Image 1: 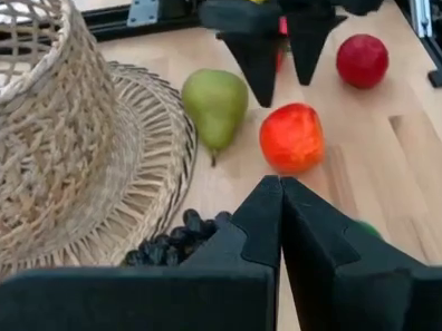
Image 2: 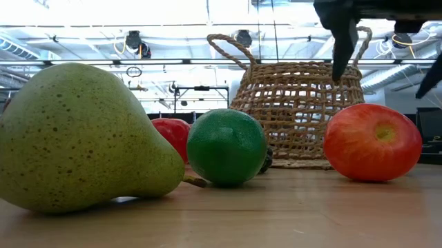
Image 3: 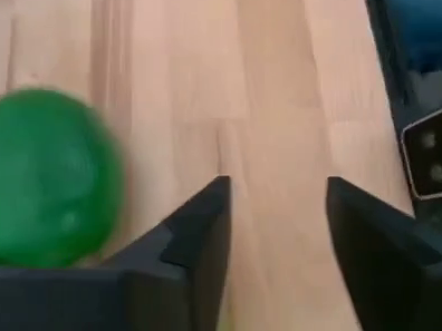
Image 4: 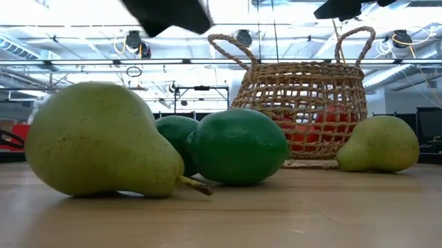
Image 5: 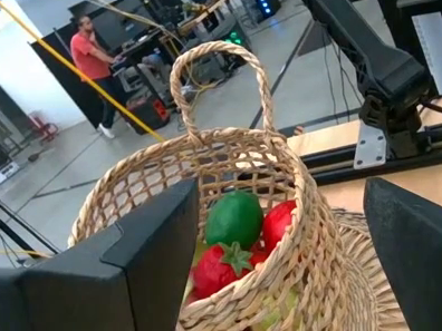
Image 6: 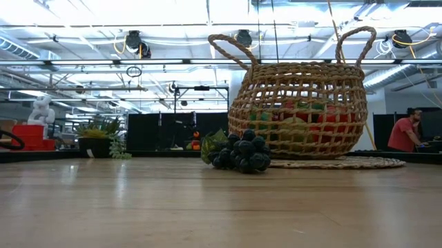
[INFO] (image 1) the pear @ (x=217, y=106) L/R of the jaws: left
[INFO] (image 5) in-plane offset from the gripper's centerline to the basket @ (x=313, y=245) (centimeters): right 4 and down 13
